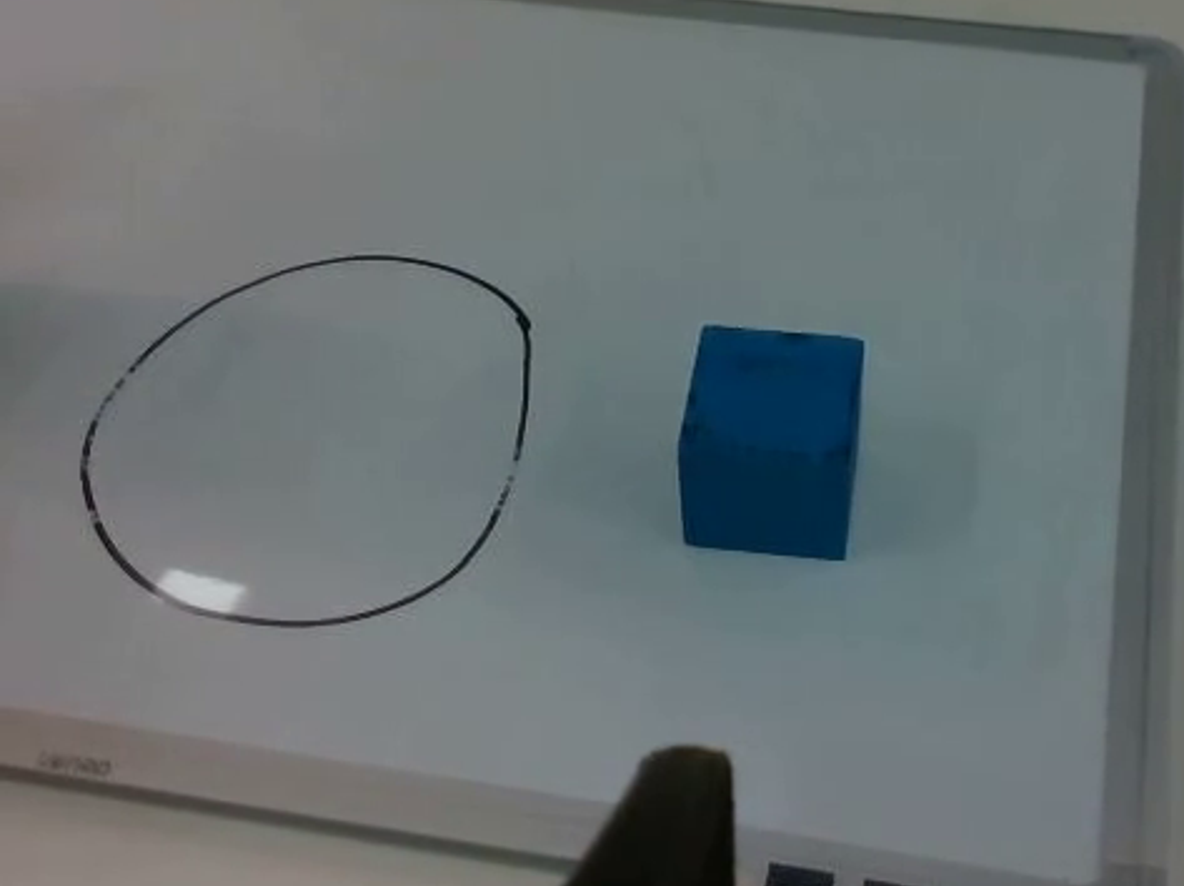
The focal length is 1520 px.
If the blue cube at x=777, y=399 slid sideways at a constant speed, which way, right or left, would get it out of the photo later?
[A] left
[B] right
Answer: A
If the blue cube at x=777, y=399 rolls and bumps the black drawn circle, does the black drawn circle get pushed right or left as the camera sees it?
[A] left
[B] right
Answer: A
